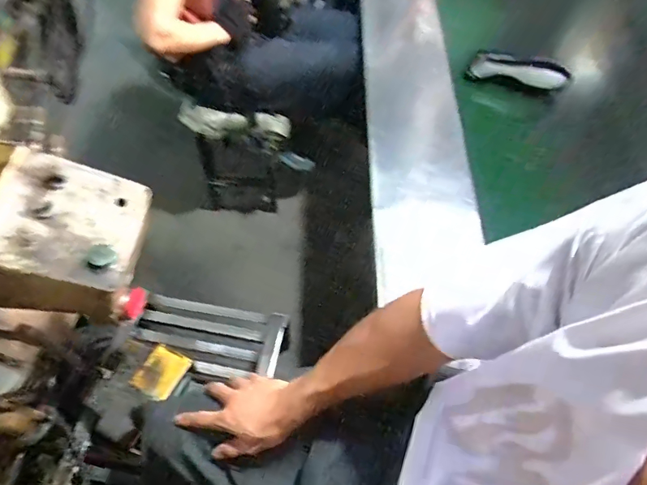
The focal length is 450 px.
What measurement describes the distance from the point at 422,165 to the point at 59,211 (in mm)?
732

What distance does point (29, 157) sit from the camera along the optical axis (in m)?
0.797

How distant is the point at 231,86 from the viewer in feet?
4.602

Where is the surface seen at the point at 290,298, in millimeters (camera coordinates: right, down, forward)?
(-151, 252, 2055)

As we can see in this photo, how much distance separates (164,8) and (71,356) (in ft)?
2.826

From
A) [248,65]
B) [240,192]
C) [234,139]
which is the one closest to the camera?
[248,65]

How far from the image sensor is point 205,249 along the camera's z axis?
187.2 cm

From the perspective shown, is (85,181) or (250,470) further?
(85,181)

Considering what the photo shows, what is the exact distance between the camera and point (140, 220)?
85.0cm

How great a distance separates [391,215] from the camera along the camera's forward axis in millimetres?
1186

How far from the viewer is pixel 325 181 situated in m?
1.725

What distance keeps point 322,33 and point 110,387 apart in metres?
1.070

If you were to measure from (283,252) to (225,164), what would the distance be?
47.3 cm

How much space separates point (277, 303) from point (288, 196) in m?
0.562

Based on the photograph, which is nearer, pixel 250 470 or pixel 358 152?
pixel 250 470

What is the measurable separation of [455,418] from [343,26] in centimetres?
108.2

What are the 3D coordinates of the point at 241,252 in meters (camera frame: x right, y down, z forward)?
(-0.347, 0.043, 1.917)

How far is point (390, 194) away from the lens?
1112 mm

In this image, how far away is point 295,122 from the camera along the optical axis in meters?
1.519

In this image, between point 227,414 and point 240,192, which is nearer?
point 227,414

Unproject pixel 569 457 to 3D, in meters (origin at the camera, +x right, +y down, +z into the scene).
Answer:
(0.151, 0.132, 0.278)

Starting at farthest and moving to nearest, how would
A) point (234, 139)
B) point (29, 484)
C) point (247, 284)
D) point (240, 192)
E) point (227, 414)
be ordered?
point (247, 284), point (240, 192), point (234, 139), point (29, 484), point (227, 414)

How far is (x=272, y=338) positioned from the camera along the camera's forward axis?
4.196 ft
